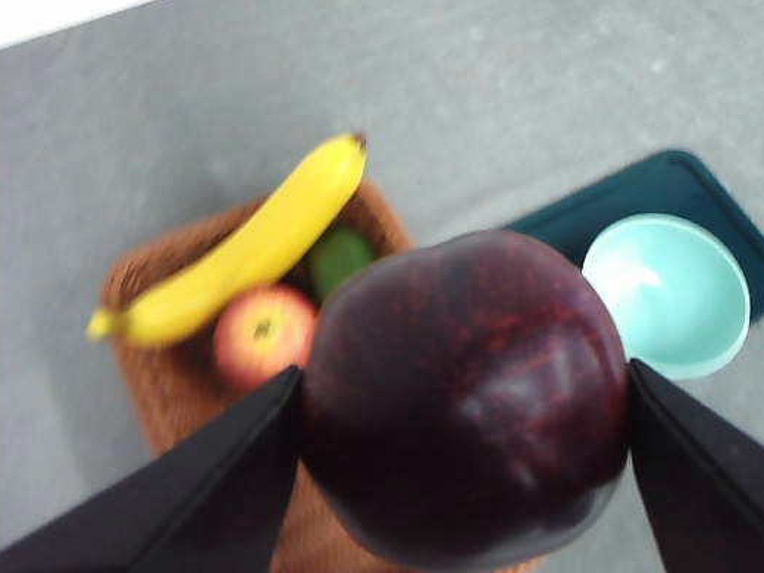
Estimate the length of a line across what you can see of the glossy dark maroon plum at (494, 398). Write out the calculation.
Actual size ≈ 5.3 cm
Edges: (301, 450), (624, 363)
Size in the image = √((624 − 301)² + (450 − 363)²) = 335 px
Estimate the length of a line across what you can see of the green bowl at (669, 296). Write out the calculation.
Actual size ≈ 12.7 cm
Edges: (633, 216), (714, 370)
Size in the image = √((714 − 633)² + (370 − 216)²) = 174 px
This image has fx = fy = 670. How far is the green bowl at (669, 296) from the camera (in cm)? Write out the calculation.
Distance from the camera = focal length × actual size / size in the image = 670 × 12.7 / 174 = 48.9 cm
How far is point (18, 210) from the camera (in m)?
0.518
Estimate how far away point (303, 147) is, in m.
0.567
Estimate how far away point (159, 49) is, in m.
0.602
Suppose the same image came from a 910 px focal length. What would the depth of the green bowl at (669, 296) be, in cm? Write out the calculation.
Distance from the camera = focal length × actual size / size in the image = 910 × 12.7 / 174 = 66.4 cm
